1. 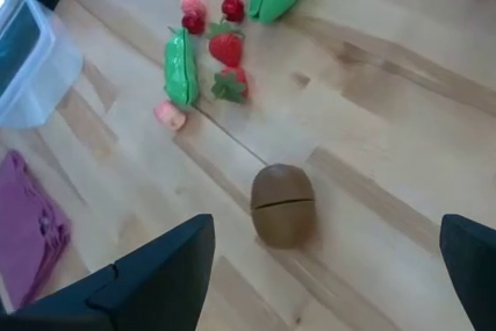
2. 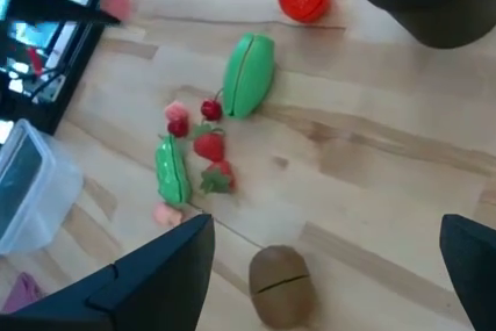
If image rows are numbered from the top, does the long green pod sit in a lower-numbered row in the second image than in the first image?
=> no
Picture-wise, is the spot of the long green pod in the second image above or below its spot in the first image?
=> below
